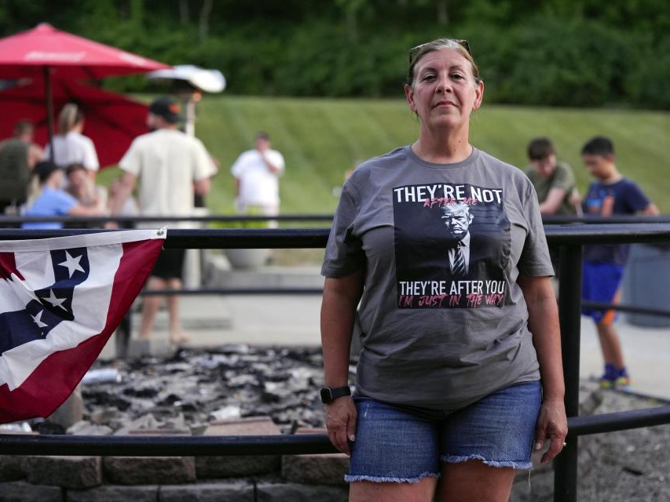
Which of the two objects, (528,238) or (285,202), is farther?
(285,202)

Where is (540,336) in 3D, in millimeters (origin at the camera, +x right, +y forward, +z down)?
(572, 2401, 239)

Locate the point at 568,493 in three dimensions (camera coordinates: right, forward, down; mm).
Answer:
(773, 2861, 805)

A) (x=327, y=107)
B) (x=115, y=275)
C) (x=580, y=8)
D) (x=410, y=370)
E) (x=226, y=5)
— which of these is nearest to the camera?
(x=410, y=370)

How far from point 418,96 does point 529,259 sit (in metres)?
0.54

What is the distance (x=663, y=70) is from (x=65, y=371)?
1358 inches

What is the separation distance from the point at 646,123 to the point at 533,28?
44.7 ft

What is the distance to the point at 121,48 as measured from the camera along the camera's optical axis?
45.8 m

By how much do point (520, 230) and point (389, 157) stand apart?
15.7 inches

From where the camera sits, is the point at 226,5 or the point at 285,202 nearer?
the point at 285,202

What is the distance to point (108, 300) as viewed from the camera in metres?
2.62

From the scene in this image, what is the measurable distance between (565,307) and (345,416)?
905mm

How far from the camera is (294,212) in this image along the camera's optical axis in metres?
18.3

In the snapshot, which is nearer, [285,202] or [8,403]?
[8,403]

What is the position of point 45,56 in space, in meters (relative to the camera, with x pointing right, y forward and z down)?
(-2.50, 7.51, -1.67)

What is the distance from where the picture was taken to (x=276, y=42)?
48120 millimetres

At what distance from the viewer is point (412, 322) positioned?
86.4 inches

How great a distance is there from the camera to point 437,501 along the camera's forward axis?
2330mm

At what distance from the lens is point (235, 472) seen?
143 inches

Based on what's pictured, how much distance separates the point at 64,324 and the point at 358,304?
2.90ft

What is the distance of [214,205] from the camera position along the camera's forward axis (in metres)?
18.6

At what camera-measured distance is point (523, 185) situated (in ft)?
7.70

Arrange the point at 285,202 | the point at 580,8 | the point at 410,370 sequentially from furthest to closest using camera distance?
1. the point at 580,8
2. the point at 285,202
3. the point at 410,370
